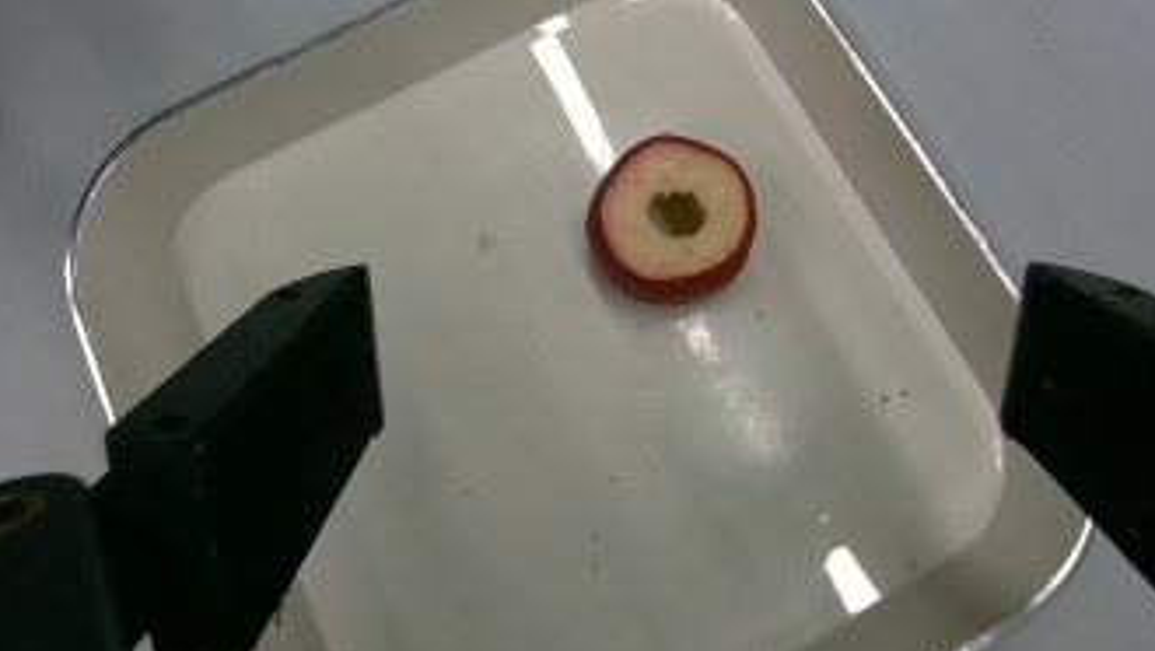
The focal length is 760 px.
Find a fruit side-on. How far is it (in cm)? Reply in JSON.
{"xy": [670, 215], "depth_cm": 13.8}
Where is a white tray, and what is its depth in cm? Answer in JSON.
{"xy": [712, 484], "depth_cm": 14.2}
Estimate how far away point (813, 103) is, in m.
0.157
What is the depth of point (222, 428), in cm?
6.0
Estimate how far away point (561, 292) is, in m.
0.152
